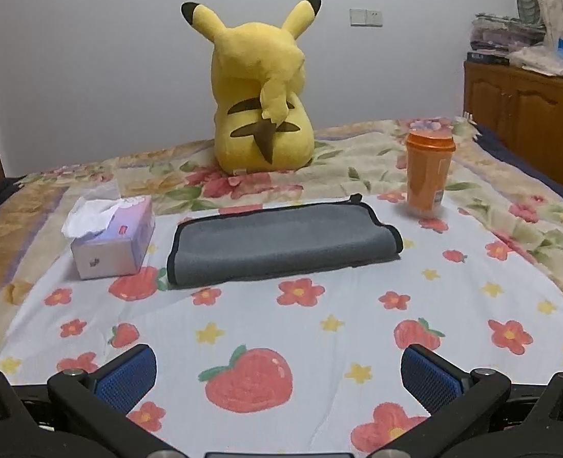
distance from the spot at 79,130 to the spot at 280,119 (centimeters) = 139
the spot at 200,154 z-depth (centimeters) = 104
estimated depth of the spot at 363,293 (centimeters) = 43
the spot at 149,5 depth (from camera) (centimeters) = 152
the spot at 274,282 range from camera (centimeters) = 46
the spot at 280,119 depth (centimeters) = 82
